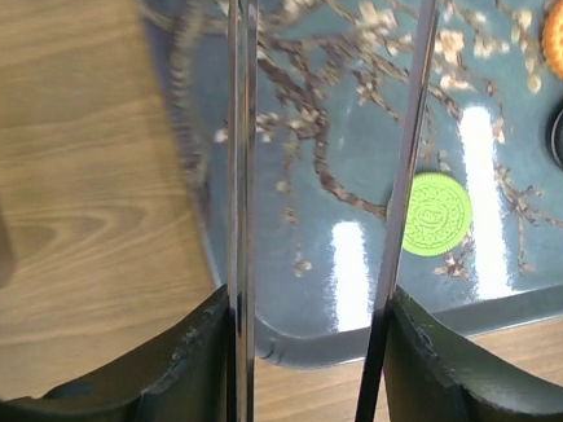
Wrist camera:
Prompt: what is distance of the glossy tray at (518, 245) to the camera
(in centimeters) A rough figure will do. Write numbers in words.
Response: Twenty-seven centimetres.

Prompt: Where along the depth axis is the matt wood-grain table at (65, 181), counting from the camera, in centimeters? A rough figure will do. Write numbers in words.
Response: Twenty-eight centimetres.

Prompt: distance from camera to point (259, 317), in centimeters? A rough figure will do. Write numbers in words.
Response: Twenty-eight centimetres.

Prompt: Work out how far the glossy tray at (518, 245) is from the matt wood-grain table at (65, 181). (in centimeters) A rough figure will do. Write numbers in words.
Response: Twenty-five centimetres.

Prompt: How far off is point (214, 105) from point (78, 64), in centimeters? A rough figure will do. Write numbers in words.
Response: Seven centimetres.

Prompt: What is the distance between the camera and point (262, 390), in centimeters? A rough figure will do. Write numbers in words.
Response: Thirty centimetres.

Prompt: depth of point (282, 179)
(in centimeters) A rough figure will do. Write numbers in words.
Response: Twenty-seven centimetres.

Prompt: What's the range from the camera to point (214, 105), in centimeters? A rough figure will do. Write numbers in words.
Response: Twenty-six centimetres.

